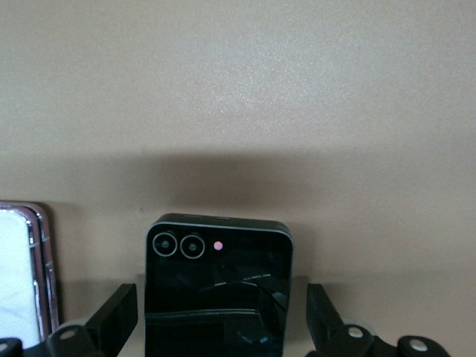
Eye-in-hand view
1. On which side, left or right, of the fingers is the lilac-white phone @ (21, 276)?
left
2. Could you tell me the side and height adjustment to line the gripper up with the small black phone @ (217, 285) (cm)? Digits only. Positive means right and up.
(-0.1, +1.4)
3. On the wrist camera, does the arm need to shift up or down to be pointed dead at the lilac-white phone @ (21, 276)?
up
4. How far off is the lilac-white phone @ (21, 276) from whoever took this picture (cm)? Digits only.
14.0
